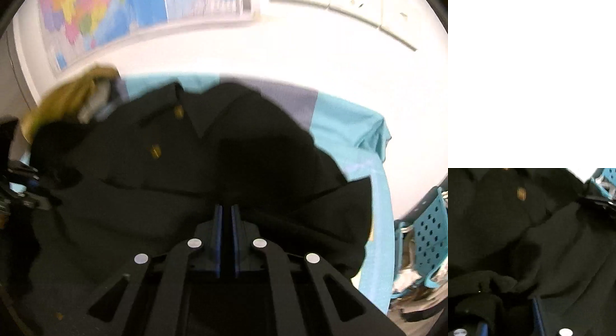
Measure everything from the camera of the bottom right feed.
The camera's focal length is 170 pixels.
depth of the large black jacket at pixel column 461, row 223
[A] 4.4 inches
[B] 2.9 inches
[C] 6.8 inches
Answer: [C] 6.8 inches
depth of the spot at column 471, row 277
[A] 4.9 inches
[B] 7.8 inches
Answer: [A] 4.9 inches
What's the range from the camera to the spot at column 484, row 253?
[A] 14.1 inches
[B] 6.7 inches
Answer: [B] 6.7 inches
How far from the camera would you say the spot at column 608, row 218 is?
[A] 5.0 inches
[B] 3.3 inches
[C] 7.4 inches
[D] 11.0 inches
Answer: [D] 11.0 inches
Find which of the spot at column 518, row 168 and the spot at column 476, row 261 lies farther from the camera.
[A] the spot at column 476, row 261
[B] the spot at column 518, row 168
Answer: [B] the spot at column 518, row 168
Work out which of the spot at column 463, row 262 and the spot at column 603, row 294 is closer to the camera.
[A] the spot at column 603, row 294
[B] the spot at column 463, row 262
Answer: [B] the spot at column 463, row 262
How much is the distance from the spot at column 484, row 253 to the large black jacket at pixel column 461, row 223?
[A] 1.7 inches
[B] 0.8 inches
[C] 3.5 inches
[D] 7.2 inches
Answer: [A] 1.7 inches
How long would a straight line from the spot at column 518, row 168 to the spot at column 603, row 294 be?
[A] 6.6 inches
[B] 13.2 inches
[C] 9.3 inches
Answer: [C] 9.3 inches
